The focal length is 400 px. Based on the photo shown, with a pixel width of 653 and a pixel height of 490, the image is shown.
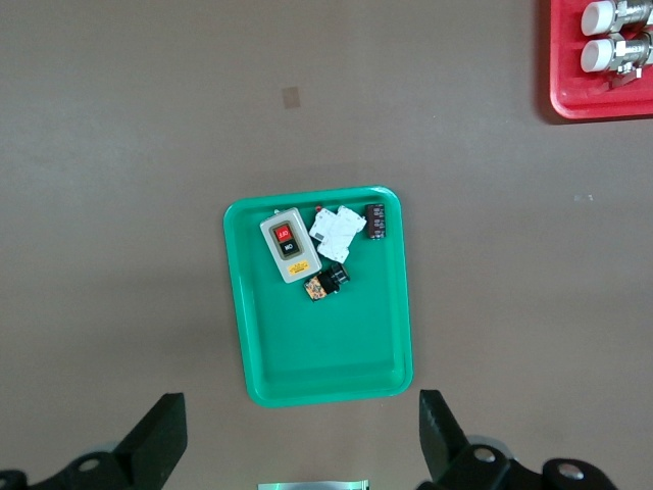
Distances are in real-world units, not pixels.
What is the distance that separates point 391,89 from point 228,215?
308 millimetres

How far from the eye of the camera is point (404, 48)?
1.898 ft

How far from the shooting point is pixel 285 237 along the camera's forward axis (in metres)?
0.57

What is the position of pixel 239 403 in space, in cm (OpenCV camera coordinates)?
(-15.2, 25.8, 66.0)

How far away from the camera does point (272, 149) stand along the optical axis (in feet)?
1.96

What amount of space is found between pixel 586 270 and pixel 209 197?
1.997 feet

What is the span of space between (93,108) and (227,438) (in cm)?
56.8

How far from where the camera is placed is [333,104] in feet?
1.93

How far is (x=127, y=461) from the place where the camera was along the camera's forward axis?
112 millimetres

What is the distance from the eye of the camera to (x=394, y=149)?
0.60 m

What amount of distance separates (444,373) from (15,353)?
0.71m

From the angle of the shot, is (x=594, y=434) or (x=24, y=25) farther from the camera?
(x=594, y=434)

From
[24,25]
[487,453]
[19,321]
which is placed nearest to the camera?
[487,453]

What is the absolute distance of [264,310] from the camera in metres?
0.64

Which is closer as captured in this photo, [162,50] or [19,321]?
[162,50]

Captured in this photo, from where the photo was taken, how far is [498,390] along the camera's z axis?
2.168ft

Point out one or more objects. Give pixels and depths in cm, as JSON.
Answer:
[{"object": "green tray", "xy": [328, 358], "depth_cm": 64.8}]

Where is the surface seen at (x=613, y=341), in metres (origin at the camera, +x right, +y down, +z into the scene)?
(0.471, 0.153, 0.650)
